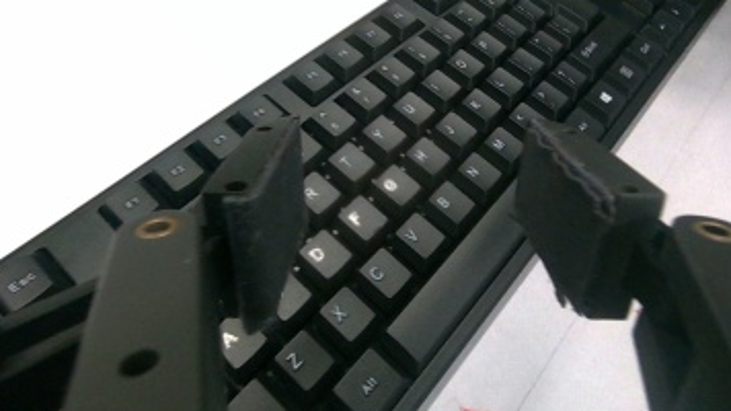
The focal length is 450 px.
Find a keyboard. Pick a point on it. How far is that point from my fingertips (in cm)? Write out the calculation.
Where the fingertips would meet: at (401, 173), depth ~ 10.8 cm
Keyboard: at (536, 31), depth ~ 22.5 cm
Ahead = object depth - fingertip depth = 22.5 - 10.8 = 11.7 cm
Right of the fingertips ~ 7.4 cm
Down from the fingertips ~ -7.7 cm
Straight-line distance = sqrt(ahead**2 + right**2 + down**2) = sqrt(11.7**2 + 7.4**2 + (-7.7)**2) = 15.8 cm
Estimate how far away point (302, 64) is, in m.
0.195
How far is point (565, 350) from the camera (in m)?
0.163
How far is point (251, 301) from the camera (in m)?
0.084
